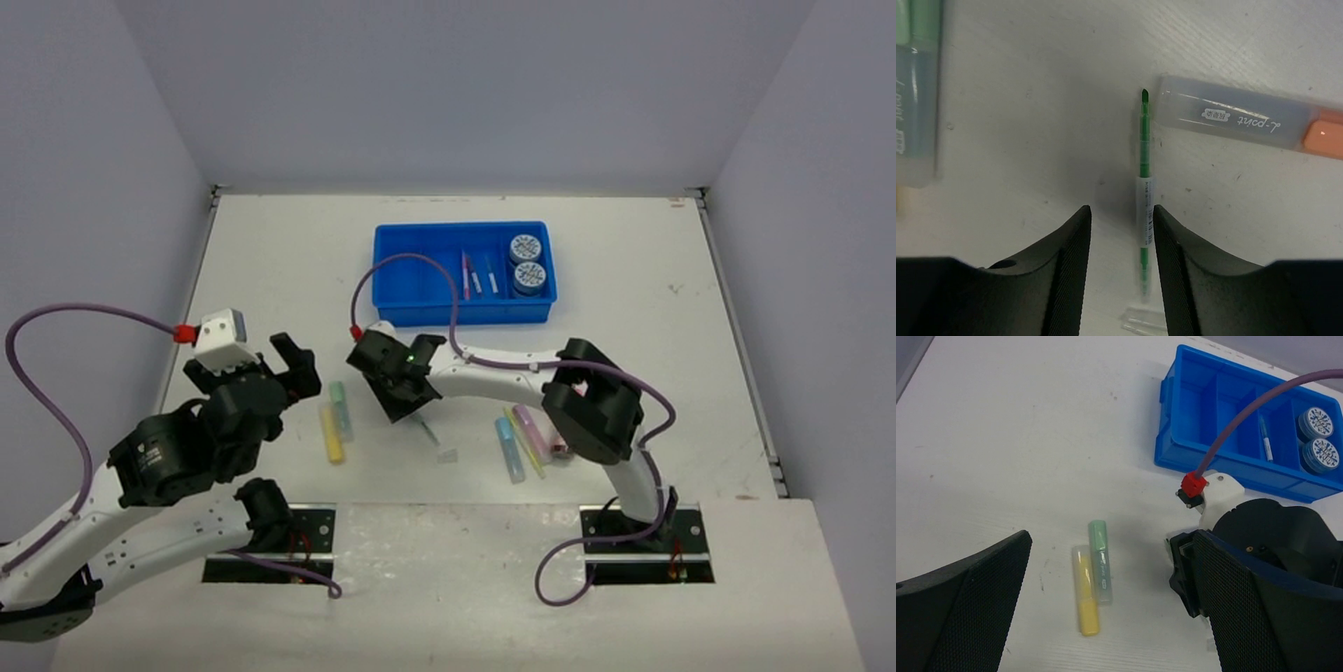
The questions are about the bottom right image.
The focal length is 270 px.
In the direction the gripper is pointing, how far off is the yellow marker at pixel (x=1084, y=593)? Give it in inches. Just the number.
2.9
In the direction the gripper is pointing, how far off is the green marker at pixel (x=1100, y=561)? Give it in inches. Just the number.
4.5
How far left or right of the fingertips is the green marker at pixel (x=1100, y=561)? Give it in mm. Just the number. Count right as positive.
-24
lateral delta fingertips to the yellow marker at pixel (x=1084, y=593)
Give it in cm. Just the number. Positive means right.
-4.3
